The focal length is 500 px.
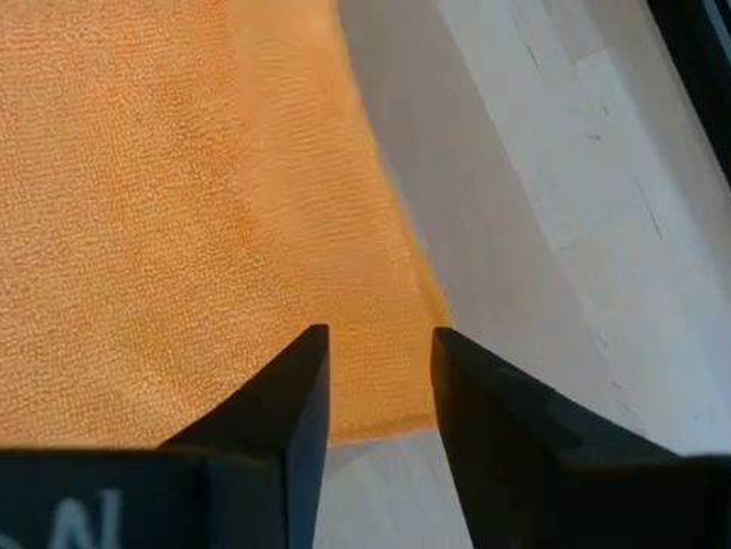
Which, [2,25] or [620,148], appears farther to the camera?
[620,148]

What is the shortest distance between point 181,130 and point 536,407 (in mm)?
136

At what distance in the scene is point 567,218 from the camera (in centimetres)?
20.2

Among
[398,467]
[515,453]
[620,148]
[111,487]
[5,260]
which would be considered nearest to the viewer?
[111,487]

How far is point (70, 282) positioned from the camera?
144 millimetres

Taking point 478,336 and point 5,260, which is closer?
point 5,260

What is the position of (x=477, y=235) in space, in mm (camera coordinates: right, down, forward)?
(42, -15, 190)

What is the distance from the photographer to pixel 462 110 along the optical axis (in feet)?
0.629

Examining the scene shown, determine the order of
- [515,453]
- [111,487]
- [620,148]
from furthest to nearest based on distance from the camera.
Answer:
[620,148], [515,453], [111,487]

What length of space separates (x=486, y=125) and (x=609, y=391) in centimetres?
11.6

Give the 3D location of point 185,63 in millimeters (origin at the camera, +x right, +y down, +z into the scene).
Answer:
(-59, -68, 157)

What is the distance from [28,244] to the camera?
0.142 metres

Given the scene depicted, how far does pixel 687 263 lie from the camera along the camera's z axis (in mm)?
218

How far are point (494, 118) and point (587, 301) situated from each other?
0.081 meters

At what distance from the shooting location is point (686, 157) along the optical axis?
22.2 centimetres

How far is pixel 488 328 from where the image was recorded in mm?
189

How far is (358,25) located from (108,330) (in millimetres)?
137

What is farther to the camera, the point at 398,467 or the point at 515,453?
the point at 398,467

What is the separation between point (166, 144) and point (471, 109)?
11.3 centimetres

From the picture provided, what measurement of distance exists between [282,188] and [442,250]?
6.3cm

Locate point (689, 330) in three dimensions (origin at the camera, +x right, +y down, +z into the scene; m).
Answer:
(0.137, 0.024, 0.216)

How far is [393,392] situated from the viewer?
0.167 metres

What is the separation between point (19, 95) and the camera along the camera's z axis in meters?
0.143
